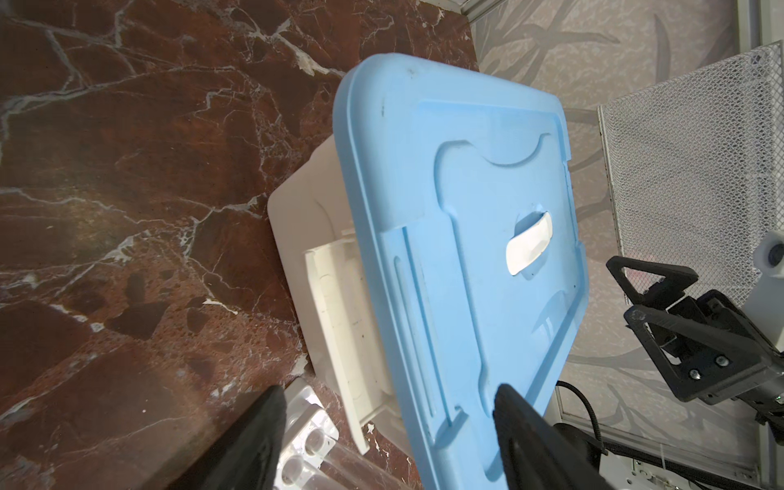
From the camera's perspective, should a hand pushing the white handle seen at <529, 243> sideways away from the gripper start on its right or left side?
left

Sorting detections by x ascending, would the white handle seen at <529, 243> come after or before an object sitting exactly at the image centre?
after

